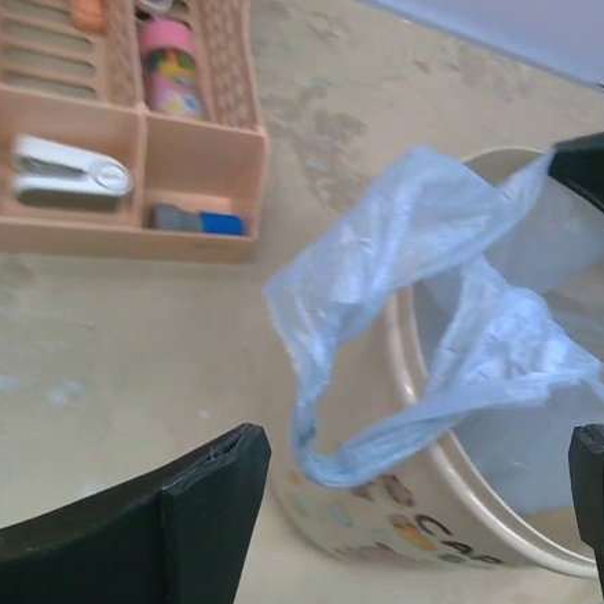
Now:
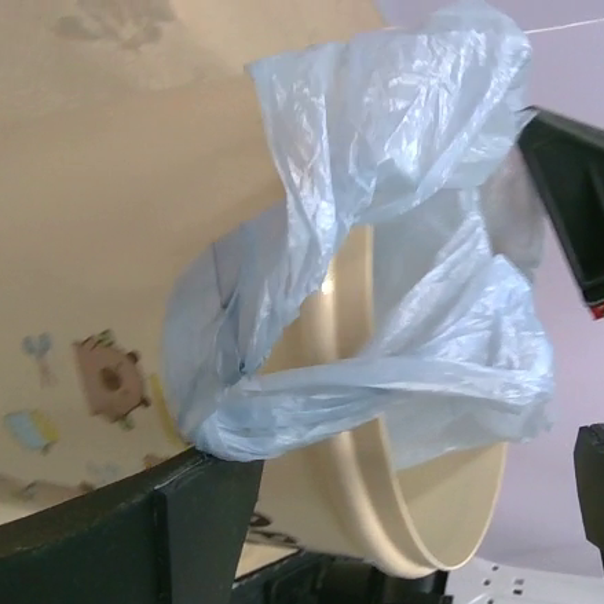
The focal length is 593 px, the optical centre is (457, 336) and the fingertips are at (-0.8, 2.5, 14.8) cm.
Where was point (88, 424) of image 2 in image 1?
[359, 503]
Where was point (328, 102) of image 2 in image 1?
[302, 286]
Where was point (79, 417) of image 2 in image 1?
[354, 500]
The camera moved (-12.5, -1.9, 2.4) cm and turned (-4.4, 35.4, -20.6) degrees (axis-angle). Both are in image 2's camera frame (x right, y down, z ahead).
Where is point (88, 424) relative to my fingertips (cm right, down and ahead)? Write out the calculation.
Same point in image 1: (359, 503)
Lens distortion: small
Corrected for the turn = (359, 503) rotated by (4.4, -35.4, 20.6) degrees = (-193, 366)
Parallax in x = -193 − 88 = -281 px
Pixels from centre = -193 − 457 = -650 px
Depth = (focal length × move right − pixels from centre × move ahead) ÷ parallax = (593 × (-12.5) − (-650) × 2.4) ÷ (-281) = (-7412.5 − (-1560)) ÷ (-281) = -5852.5 ÷ (-281) = 20.8 cm
Right of the camera ≈ -13.1 cm
Down from the camera ≈ 3.1 cm
From the fingertips = (right, down, depth) − fingertips = (-13.1, 3.1, 20.8) − (-0.8, 2.5, 14.8) = (-12.3, 0.6, 6.0) cm
If I closed now, would that point be between the fingertips? no
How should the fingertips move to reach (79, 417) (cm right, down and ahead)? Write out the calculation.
Same point in image 1: (354, 500)
Lens distortion: small
Corrected for the turn = (354, 500) rotated by (4.4, -35.4, 20.6) degrees = (-201, 360)
Parallax in x = -201 − 79 = -280 px
Pixels from centre = -201 − 457 = -658 px
Depth = (focal length × move right − pixels from centre × move ahead) ÷ parallax = (593 × (-12.5) − (-658) × 2.4) ÷ (-280) = (-7412.5 − (-1579.2)) ÷ (-280) = -5833.3 ÷ (-280) = 20.8 cm
Right of the camera ≈ -13.4 cm
Down from the camera ≈ 2.9 cm
From the fingertips = (right, down, depth) − fingertips = (-13.4, 2.9, 20.8) − (-0.8, 2.5, 14.8) = (-12.6, 0.4, 6.0) cm
If I closed now, would that point be between the fingertips? no
